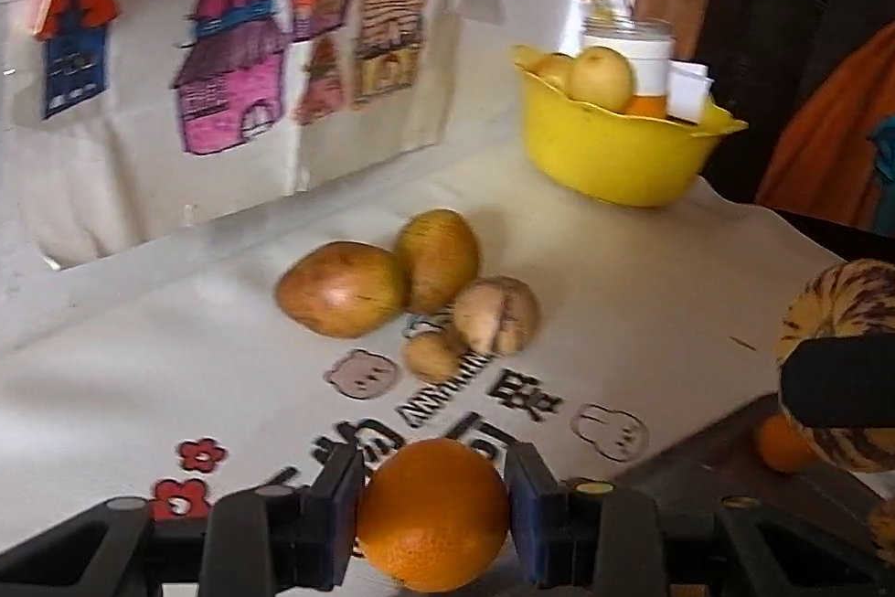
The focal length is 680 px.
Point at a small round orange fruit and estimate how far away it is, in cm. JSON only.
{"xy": [434, 507], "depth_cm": 13.2}
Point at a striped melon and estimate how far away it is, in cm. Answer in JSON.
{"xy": [861, 296], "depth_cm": 13.4}
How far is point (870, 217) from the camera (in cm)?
94.1
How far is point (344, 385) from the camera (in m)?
0.343
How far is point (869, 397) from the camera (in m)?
0.113
